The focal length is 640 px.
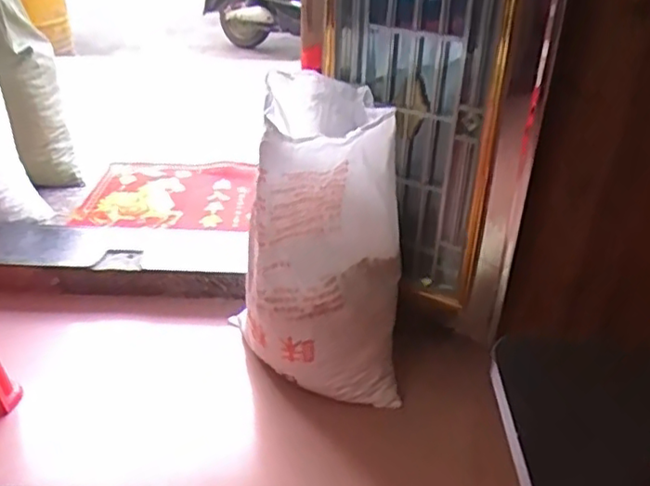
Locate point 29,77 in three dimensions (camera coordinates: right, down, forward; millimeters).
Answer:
(-818, -458, 1765)

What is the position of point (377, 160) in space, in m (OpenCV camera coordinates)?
(0.093, -0.145, 1.127)

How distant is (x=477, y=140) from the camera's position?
4.086 ft

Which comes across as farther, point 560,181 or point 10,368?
point 10,368

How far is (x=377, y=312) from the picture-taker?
1329 mm

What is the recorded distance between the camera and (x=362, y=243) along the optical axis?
123.9 centimetres

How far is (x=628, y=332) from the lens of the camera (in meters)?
1.52

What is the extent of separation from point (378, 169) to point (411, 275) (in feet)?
1.21

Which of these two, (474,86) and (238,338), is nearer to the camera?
(474,86)

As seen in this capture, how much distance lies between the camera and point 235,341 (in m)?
1.65

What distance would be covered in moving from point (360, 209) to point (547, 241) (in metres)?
0.43

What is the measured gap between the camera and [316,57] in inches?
59.85

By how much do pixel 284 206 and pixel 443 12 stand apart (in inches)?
19.03

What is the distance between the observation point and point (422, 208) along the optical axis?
1.37 meters

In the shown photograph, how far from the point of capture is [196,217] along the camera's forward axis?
2.11 metres

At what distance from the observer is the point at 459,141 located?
1.26 meters

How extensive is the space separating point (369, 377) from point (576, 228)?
0.53m

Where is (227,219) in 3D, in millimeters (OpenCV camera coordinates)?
(-322, -79, 2120)

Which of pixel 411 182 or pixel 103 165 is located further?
pixel 103 165

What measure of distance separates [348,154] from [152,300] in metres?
0.82

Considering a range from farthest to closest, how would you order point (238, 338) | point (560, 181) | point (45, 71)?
point (45, 71), point (238, 338), point (560, 181)

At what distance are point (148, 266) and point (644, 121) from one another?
3.982 feet

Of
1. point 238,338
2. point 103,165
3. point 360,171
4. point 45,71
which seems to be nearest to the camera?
point 360,171
